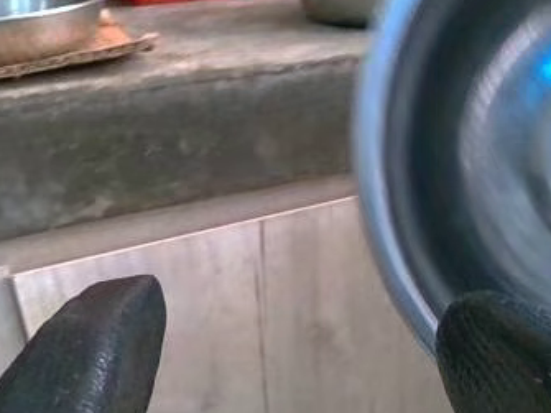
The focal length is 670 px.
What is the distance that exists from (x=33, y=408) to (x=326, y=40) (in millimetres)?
415

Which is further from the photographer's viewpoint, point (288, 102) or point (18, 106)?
point (288, 102)

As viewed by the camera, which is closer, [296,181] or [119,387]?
[119,387]

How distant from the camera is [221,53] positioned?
427 mm

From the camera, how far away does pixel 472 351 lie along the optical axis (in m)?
0.091

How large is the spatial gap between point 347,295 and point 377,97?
319 mm

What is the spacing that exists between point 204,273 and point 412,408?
23.6 cm

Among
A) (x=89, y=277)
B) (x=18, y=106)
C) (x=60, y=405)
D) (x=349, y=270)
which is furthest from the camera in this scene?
(x=349, y=270)

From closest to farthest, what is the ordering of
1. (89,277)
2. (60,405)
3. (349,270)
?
1. (60,405)
2. (89,277)
3. (349,270)

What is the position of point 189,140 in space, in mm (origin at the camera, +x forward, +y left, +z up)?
(383, 49, 37)

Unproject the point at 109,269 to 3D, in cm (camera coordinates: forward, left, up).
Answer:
(39.1, 9.8, -3.7)

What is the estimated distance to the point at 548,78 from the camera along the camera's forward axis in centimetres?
18.2

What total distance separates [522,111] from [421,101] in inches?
1.20

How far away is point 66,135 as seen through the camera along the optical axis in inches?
13.96

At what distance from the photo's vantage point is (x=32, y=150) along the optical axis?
351mm

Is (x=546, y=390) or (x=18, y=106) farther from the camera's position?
(x=18, y=106)

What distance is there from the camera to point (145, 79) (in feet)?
1.215

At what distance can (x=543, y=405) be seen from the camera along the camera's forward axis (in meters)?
0.070

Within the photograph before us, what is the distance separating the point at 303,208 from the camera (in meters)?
0.429

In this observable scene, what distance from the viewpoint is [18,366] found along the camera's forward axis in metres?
0.069

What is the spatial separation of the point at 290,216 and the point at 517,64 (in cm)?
25.4

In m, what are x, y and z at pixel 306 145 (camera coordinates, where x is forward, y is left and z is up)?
(0.413, -0.019, 0.037)
